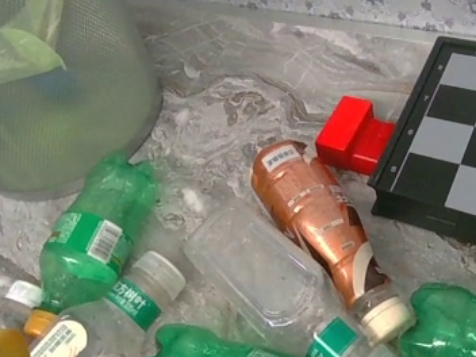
In pixel coordinates with the origin at the top-left and y increasing downward, which has the smaller y value: the green bottle located at (473, 345) or the orange-red bottle located at (296, 187)?
A) the green bottle B) the orange-red bottle
B
Between the orange-red bottle located at (296, 187) and the green bottle located at (473, 345), which would max() with key set to pixel x return, the orange-red bottle located at (296, 187) or the green bottle located at (473, 345)?
A) the orange-red bottle B) the green bottle
B
With a left-right mirroring error, which side of the gripper would the green bottle located at (473, 345) show up on in the camera image, right or left?
A) right B) left
B
